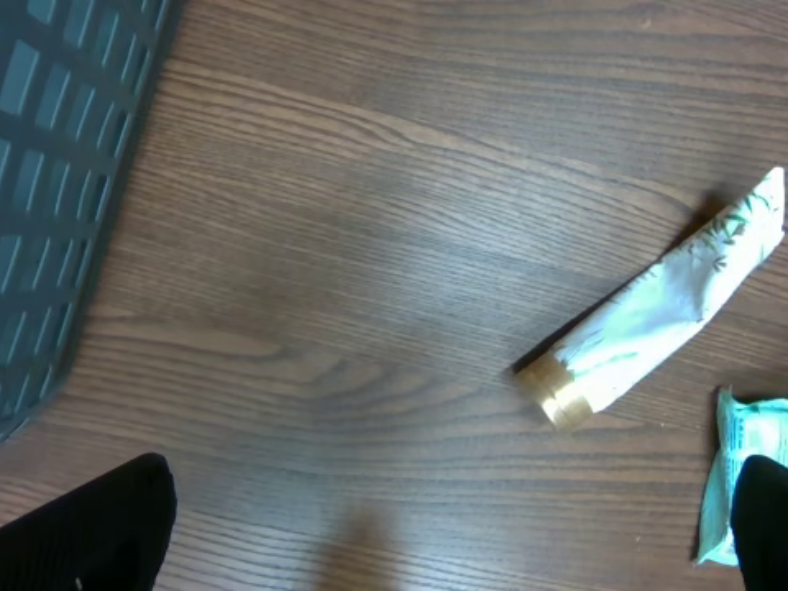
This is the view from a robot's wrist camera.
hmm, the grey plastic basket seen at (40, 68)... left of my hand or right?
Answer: Left.
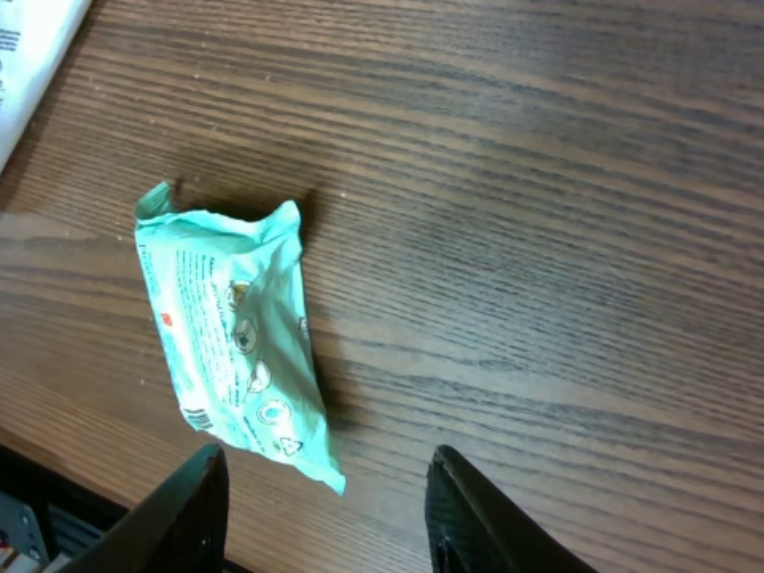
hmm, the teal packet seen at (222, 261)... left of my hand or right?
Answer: Left.
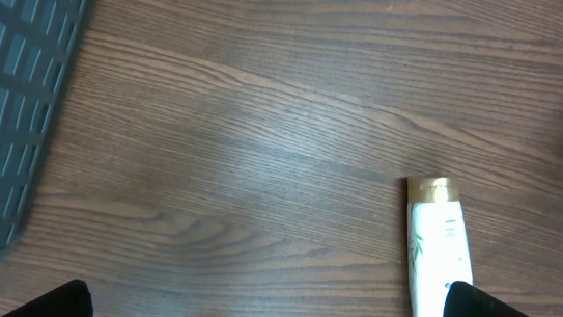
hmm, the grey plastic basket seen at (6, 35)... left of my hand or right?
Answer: Left.
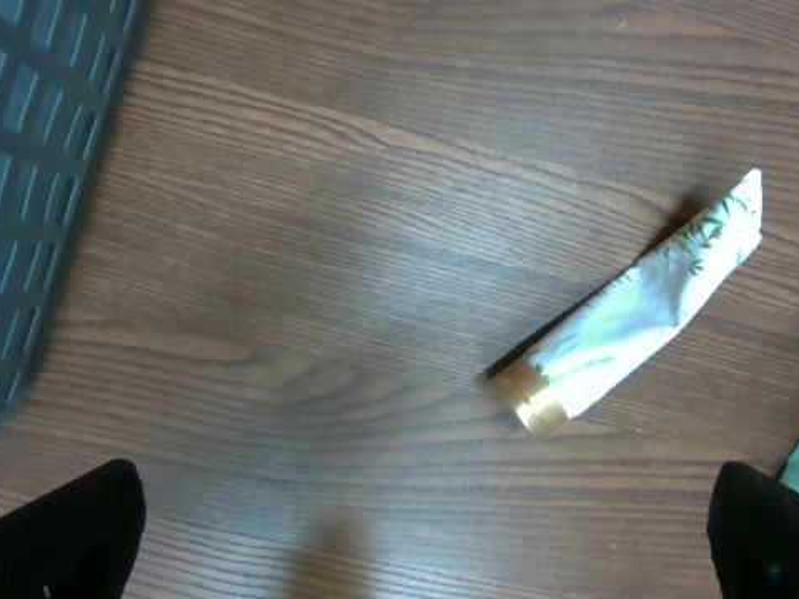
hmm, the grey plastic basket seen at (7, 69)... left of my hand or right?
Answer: Left.
